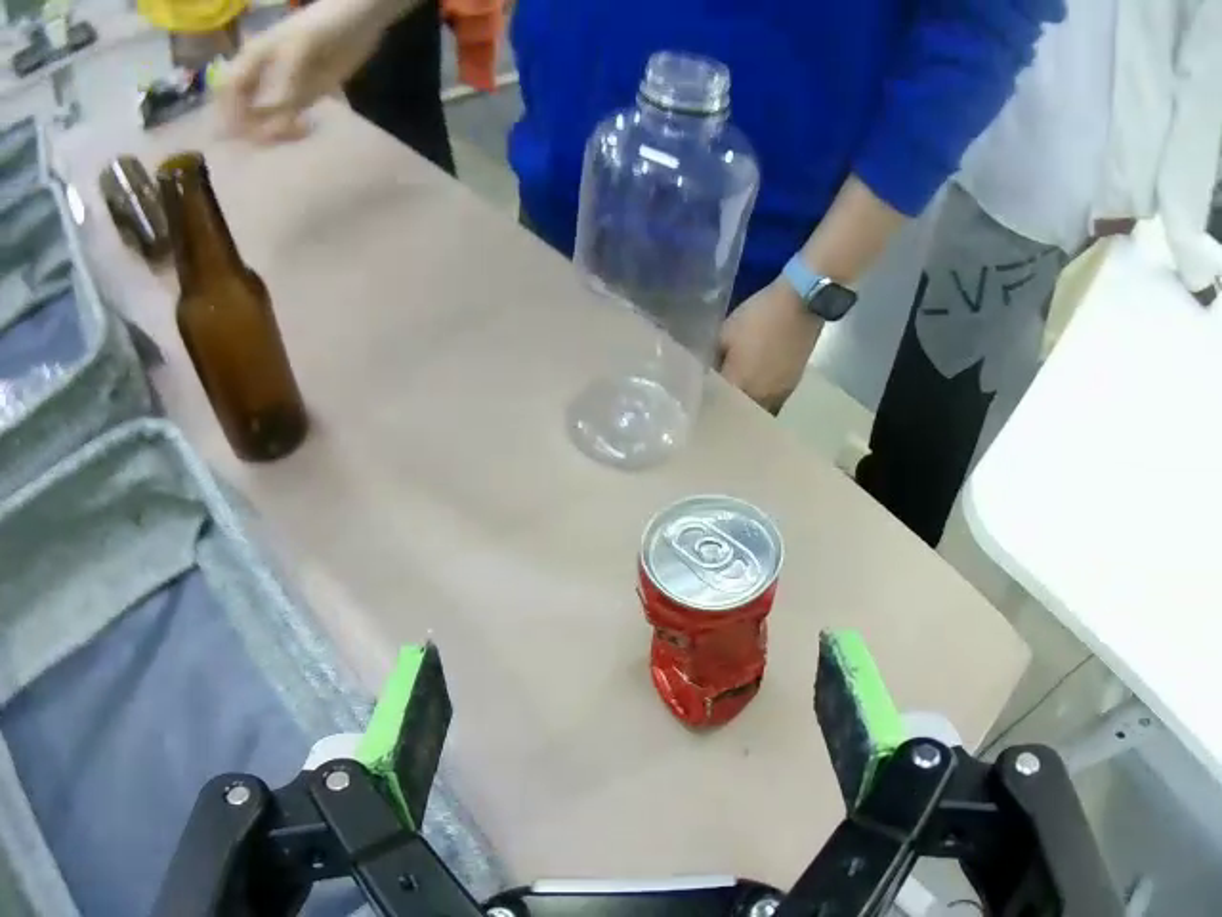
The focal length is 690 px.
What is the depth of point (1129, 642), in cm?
37.6
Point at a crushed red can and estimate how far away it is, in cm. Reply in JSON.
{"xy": [711, 608], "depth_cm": 22.8}
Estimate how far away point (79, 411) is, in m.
0.304
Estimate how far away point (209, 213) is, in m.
0.271
